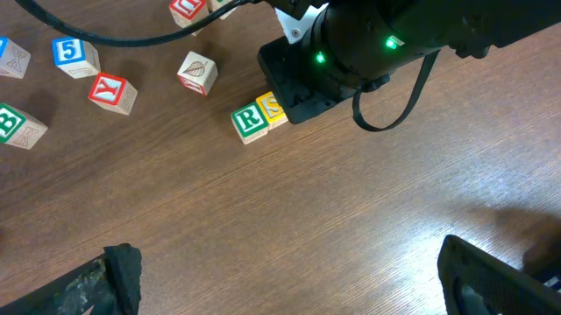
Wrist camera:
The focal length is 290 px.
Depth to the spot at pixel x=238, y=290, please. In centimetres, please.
The spot at pixel x=238, y=290 sits about 29.3 cm away.
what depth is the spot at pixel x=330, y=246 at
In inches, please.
Looks like 12.1 in.
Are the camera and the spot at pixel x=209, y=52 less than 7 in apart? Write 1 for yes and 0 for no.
0
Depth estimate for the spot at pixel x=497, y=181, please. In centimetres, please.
That's 33.7 cm.
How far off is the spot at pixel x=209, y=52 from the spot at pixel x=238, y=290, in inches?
Approximately 10.5 in.
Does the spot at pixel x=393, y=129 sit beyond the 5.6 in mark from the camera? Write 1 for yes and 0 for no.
1
